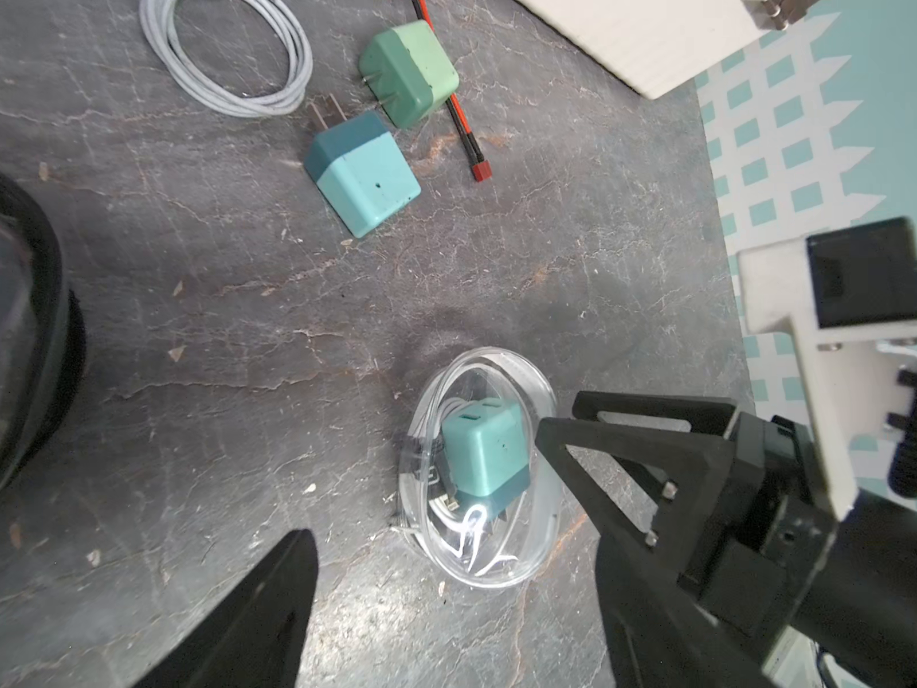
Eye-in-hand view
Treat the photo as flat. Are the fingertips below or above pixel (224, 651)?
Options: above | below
above
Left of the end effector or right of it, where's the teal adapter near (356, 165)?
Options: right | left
left
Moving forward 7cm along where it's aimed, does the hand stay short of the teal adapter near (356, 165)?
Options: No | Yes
Yes
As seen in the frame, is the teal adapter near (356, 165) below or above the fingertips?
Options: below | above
above
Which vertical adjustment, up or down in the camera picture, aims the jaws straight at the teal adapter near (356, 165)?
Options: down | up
up
